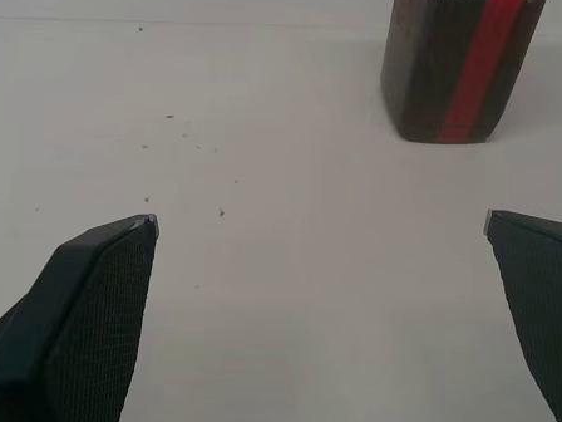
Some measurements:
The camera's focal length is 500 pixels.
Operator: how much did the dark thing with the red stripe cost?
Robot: i can't tell its price from the photo.
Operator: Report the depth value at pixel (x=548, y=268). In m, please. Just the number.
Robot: 0.082
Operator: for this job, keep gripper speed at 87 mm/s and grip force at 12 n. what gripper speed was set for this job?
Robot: the gripper speed is set to 87 mm/s.
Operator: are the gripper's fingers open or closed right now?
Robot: open, spread apart
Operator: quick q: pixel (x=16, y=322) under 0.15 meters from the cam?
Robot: Yes
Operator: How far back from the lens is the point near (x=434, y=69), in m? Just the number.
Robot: 0.181
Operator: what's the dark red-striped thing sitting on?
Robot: a pale, flat surface
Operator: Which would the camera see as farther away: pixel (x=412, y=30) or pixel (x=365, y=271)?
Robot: pixel (x=412, y=30)
